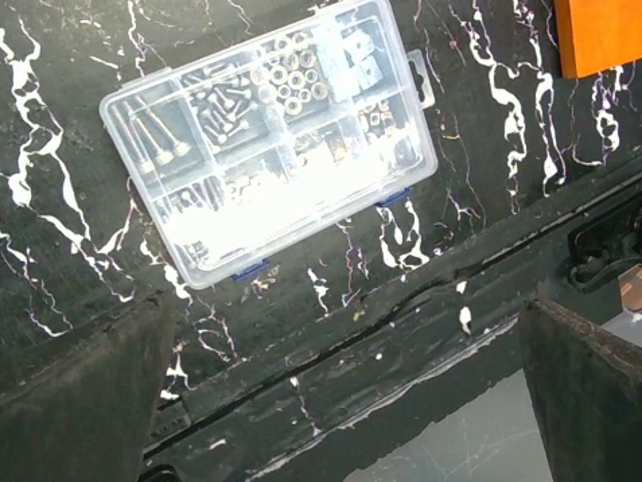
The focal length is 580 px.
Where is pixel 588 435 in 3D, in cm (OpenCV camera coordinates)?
(4.9, 3.6, 10.4)

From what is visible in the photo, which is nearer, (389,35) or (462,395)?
(389,35)

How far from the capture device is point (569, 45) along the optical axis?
484 mm

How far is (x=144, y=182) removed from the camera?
0.364 m

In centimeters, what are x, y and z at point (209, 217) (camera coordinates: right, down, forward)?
(-7.2, -1.5, 38.4)

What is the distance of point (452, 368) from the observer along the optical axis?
0.536 metres

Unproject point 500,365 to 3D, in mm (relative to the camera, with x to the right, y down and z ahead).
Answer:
(174, 121, 557)

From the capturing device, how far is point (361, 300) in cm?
48.8

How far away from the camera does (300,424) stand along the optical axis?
19.56 inches

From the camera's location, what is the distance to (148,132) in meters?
0.359

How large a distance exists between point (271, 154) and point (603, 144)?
1.118 feet

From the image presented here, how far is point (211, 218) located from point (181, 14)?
0.137 m

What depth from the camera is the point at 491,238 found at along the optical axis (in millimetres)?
523

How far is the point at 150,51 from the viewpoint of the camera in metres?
0.386

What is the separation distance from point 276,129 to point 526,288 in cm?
30.3

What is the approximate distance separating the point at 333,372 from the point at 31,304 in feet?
0.775

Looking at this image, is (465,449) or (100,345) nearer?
(100,345)

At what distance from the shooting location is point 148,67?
15.28 inches

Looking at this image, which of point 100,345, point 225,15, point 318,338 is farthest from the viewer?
point 318,338

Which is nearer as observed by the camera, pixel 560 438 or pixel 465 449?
pixel 560 438

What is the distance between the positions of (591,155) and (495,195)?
0.374ft

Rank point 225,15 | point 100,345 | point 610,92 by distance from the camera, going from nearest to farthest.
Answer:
point 100,345, point 225,15, point 610,92

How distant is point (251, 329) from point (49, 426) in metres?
0.369
